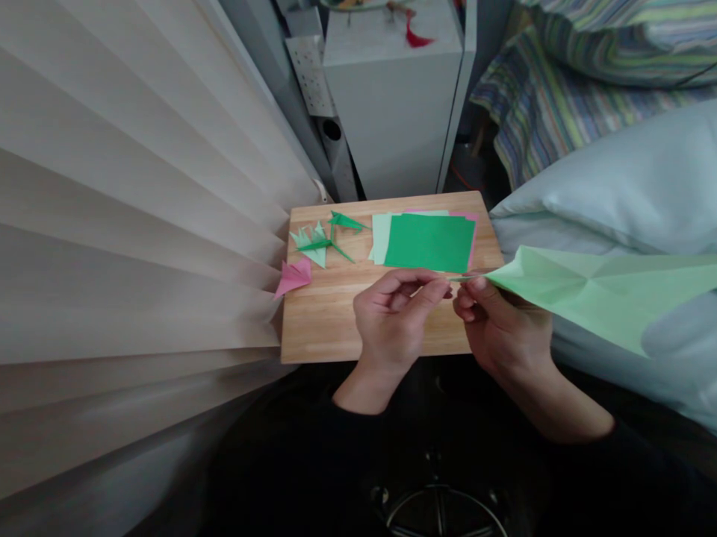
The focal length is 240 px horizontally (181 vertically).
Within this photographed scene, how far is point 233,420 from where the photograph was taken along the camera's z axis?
334 millimetres

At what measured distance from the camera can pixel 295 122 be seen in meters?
0.615

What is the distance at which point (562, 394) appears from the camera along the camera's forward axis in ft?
0.517

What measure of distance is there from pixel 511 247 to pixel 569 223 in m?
0.094

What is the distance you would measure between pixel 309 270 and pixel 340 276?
63mm

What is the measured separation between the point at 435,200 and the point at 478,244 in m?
0.151

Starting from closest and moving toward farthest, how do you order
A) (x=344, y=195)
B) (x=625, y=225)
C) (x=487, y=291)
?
(x=487, y=291) < (x=625, y=225) < (x=344, y=195)

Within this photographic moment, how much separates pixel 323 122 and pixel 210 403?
829mm

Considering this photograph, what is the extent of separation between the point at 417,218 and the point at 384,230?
0.072 meters

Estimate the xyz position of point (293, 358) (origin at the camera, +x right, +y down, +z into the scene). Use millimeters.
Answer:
(-105, 196, 400)

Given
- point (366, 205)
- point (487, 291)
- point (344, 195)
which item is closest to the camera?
point (487, 291)

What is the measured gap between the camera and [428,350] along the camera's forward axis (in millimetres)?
353

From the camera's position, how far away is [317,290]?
17.53 inches

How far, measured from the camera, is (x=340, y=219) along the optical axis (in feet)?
1.497

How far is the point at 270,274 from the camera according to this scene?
0.470m

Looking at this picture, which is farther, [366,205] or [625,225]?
[366,205]

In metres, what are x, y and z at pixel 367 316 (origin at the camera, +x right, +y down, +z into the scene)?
(0.008, 0.053, 0.197)

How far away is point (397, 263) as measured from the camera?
1.407 ft

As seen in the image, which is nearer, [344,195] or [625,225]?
[625,225]

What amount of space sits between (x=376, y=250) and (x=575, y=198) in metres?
0.312

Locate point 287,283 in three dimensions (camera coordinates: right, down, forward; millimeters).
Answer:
(-123, 36, 434)

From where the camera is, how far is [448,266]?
40.4cm
